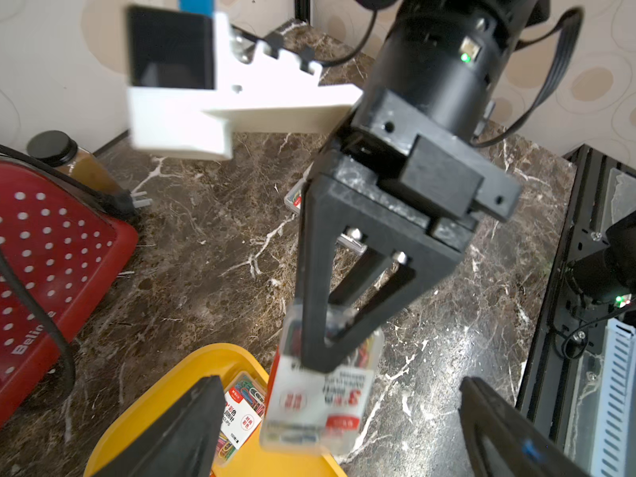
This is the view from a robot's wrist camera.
left or right for the held case at column 317, row 405
Use a full sentence. Relative to the gripper, the held case at column 317, row 405 is on the left.
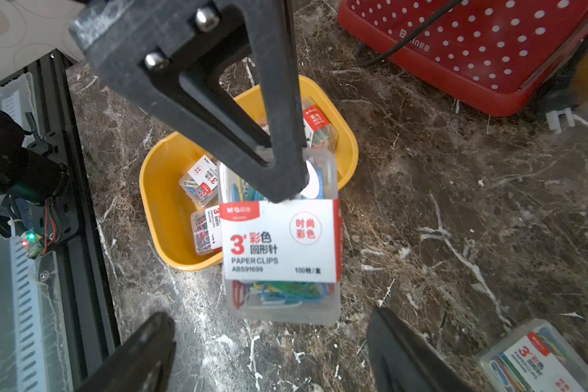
left or right for the red white-dotted toaster at column 483, row 25
Use a full sentence. Relative to the gripper, the red white-dotted toaster at column 483, row 25 is on the right.
